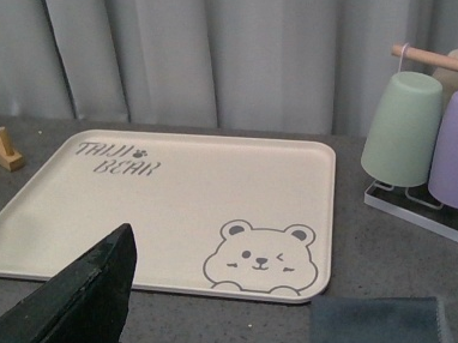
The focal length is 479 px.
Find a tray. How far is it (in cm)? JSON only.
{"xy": [177, 197], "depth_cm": 57.9}
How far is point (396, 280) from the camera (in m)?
0.464
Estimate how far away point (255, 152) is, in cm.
66.3
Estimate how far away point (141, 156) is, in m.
0.658
